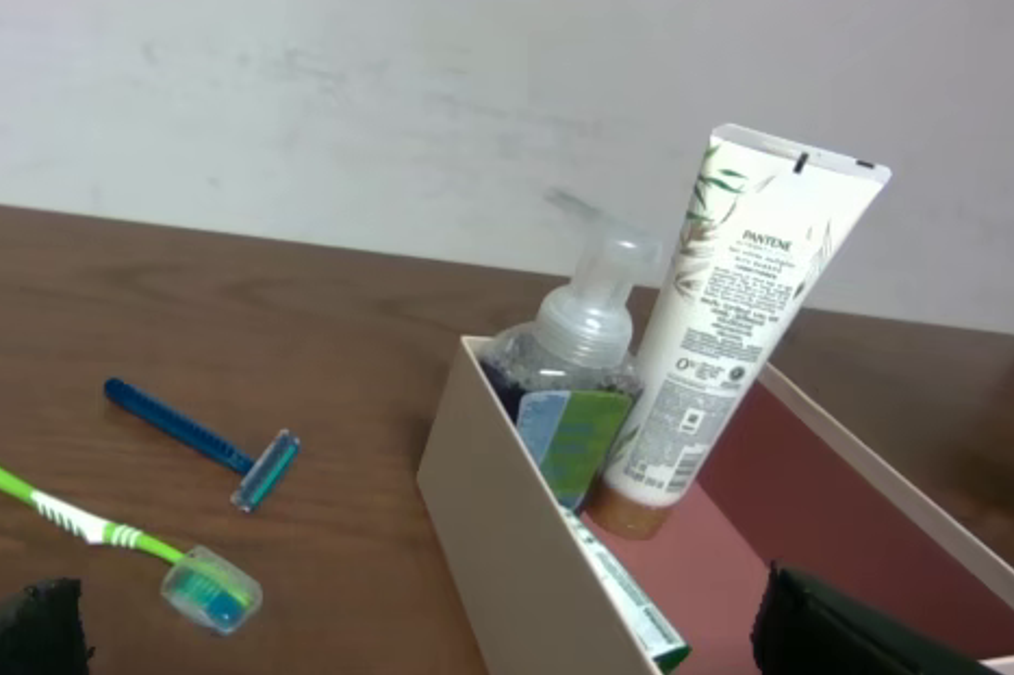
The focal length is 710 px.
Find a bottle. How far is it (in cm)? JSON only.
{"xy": [559, 361], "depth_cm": 30.8}
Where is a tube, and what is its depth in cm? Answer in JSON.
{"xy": [784, 194], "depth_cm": 30.0}
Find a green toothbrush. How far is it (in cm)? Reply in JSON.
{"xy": [211, 589], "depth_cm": 28.1}
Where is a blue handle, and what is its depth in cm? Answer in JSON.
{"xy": [124, 393], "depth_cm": 37.5}
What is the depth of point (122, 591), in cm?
28.5
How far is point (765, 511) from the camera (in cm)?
39.0
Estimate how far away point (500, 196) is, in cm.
63.5
